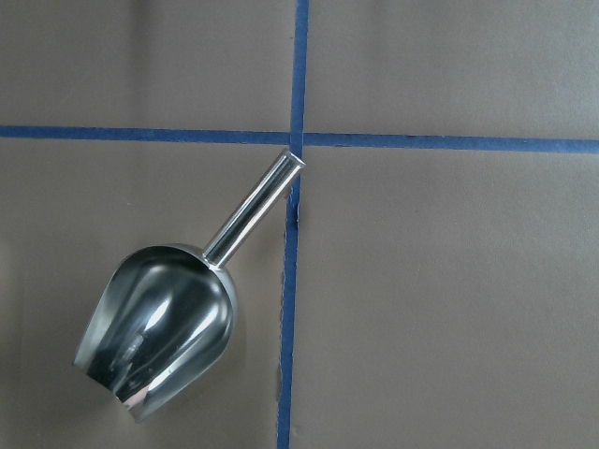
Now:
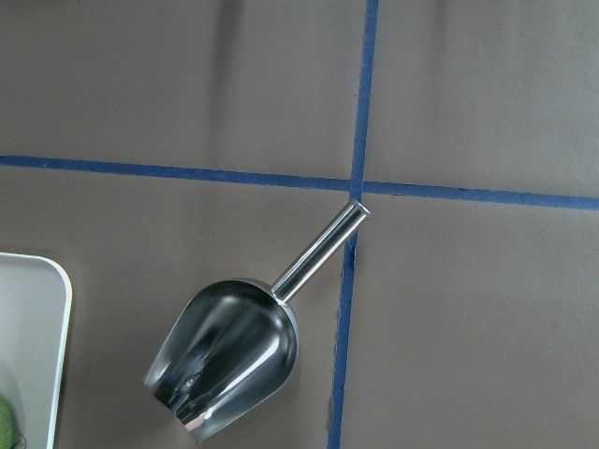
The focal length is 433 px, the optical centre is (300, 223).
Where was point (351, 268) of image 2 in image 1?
[294, 228]
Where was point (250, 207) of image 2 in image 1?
[182, 167]
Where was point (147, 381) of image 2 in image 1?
[78, 360]
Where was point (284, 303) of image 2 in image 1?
[217, 268]
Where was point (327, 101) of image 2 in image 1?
[260, 46]
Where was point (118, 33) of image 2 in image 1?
out of view
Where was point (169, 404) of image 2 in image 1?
[106, 383]
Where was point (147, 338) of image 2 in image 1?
[79, 315]
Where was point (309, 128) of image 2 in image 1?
[242, 77]
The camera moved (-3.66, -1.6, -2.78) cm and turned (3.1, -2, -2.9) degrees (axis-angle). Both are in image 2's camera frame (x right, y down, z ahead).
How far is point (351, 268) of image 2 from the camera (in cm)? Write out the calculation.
In image 1: (294, 228)
Lens distortion: small
With the camera's turn undone = (294, 228) rotated by (-3.1, 2, 2.9) degrees = (308, 252)
Shift in x = 308 - 351 = -43 px
Pixels from centre = 308 - 300 = 8 px
Depth = (focal length * move right - pixels from centre * move ahead) / shift = (433 * (-3.66) - 8 * (-2.78)) / (-43) = (-1584.78 - (-22.24)) / (-43) = -1562.54 / (-43) = 36.3 cm
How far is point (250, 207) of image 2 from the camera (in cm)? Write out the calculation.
In image 1: (182, 167)
Lens distortion: small
With the camera's turn undone = (182, 167) rotated by (-3.1, 2, 2.9) degrees = (201, 186)
Shift in x = 201 - 250 = -49 px
Pixels from centre = 201 - 300 = -99 px
Depth = (focal length * move right - pixels from centre * move ahead) / shift = (433 * (-3.66) - (-99) * (-2.78)) / (-49) = (-1584.78 - 275.22) / (-49) = -1860 / (-49) = 38.0 cm
